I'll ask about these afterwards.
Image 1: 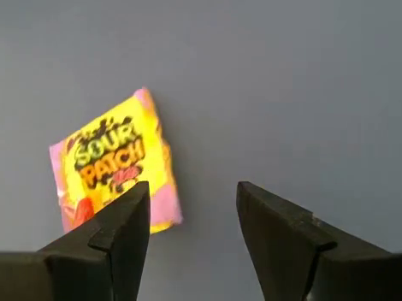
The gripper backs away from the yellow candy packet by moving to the right.
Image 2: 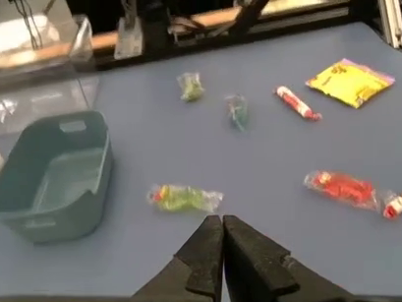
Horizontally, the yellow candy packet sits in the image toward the right.
